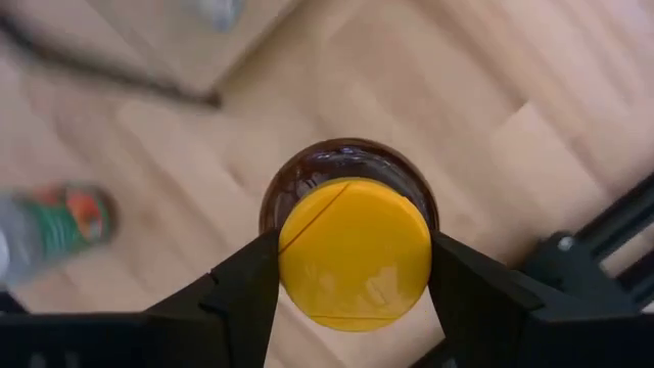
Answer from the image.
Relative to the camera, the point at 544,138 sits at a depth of 28.1 centimeters.
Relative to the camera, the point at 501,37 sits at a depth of 27.3 centimeters.
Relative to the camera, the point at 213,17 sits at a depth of 22.5 centimeters.
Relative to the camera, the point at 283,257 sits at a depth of 9.9 centimeters.
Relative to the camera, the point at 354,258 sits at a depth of 9.7 centimeters.
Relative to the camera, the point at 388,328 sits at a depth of 30.7 centimeters.
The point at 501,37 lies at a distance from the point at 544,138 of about 9.3 centimeters.
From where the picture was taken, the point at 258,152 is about 29.3 centimeters away.
